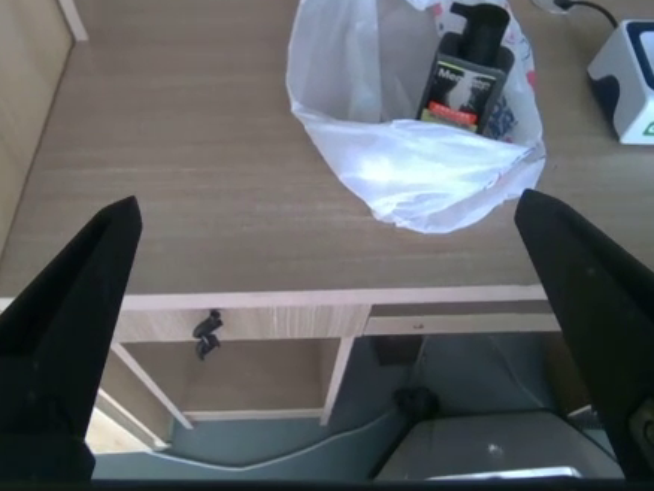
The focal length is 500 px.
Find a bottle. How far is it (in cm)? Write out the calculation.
Location: (471, 60)
Opposite edges: (436, 55), (505, 77)
Size in pixels = sqrt((505 - 436)**2 + (77 - 55)**2) = 72 px
Physical size ~ 5.7 cm
Distance = focal length * physical size / size in pixels = 500 * 5.7 / 72 = 39.6 cm
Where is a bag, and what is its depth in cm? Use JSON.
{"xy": [432, 172], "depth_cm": 38.6}
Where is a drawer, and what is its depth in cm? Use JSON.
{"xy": [278, 321], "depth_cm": 48.1}
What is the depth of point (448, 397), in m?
1.039
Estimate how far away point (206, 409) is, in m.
0.929
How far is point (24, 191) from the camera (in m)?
0.451
